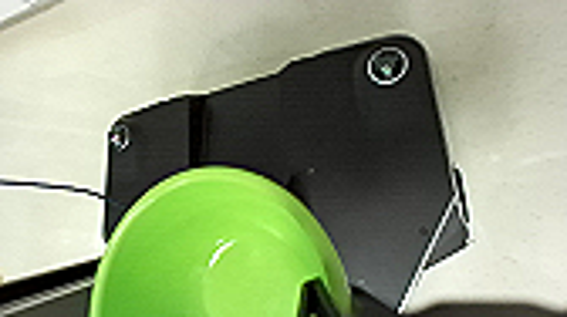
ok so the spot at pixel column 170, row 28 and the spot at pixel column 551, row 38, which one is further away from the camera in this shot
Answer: the spot at pixel column 170, row 28
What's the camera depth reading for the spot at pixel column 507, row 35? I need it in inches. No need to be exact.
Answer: approx. 25 inches
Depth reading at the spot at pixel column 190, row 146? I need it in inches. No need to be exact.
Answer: approx. 23 inches
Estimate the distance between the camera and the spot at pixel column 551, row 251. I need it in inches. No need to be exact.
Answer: approx. 23 inches
